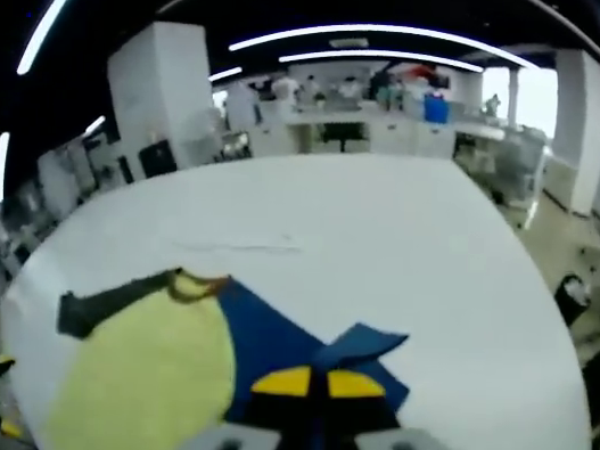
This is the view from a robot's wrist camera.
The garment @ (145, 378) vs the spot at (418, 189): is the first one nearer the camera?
yes
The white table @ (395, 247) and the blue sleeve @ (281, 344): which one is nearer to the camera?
blue sleeve
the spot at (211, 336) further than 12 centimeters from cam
yes
